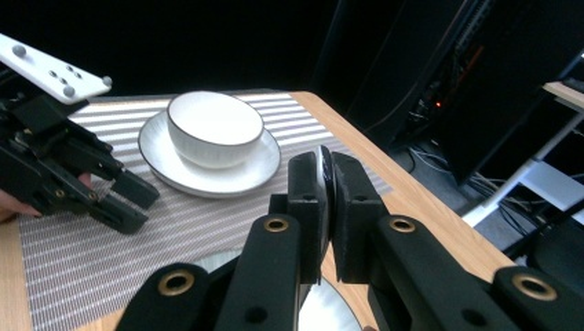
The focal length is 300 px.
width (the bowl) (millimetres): 110
